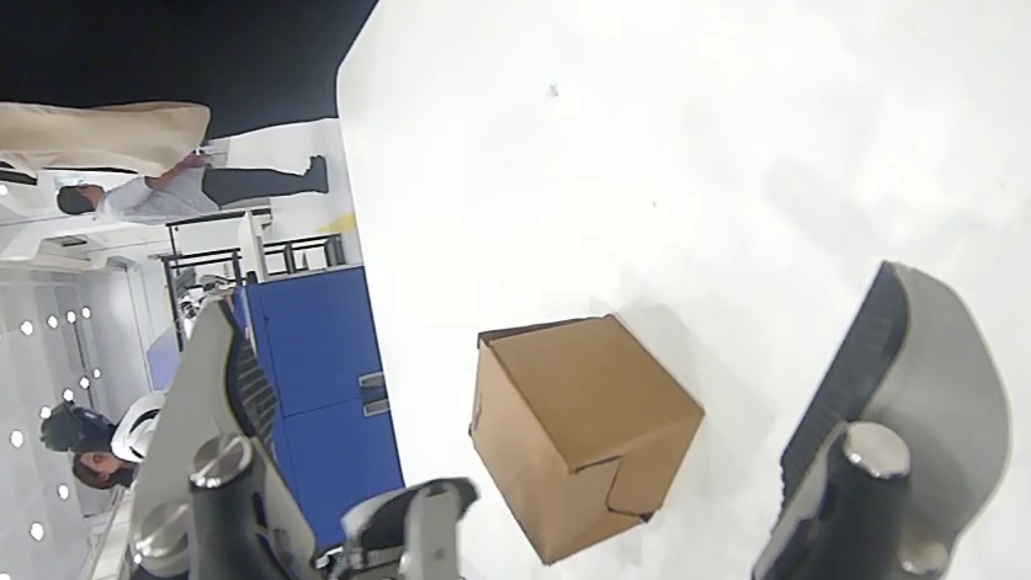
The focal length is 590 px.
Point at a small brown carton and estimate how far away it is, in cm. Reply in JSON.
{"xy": [584, 432], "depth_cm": 26.2}
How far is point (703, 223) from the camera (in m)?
0.266
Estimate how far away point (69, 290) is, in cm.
545.6
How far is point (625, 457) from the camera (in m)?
0.265
